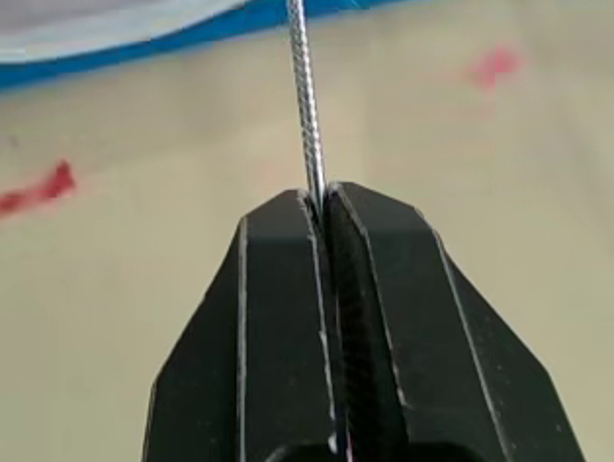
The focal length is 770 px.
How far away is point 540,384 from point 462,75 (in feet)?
0.247

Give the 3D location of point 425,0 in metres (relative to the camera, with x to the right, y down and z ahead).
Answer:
(0.020, -0.039, 0.128)

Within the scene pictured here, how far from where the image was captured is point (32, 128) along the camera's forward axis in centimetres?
12.7

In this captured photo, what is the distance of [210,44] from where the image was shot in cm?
12.8

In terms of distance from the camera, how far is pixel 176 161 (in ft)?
0.426

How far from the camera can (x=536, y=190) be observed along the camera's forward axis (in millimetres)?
133

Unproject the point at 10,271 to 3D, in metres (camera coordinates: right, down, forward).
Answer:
(-0.051, 0.007, 0.128)

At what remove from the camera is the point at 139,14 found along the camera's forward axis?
0.406ft

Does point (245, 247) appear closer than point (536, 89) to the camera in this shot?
Yes

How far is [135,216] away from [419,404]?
7.9cm

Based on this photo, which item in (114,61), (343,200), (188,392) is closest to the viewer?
(188,392)

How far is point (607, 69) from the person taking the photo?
0.132 meters

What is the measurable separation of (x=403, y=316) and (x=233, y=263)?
17 mm

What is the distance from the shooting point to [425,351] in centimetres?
6.6

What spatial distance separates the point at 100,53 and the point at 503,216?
0.243ft

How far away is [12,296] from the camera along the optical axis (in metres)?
0.128

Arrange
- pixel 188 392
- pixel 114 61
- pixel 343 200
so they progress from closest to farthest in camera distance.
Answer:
1. pixel 188 392
2. pixel 343 200
3. pixel 114 61

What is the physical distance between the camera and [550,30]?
13.1 centimetres

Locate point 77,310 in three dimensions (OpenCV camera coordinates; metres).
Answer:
(-0.039, 0.013, 0.129)

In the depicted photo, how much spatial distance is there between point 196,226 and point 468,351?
0.071 metres

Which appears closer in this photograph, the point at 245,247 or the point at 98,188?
the point at 245,247
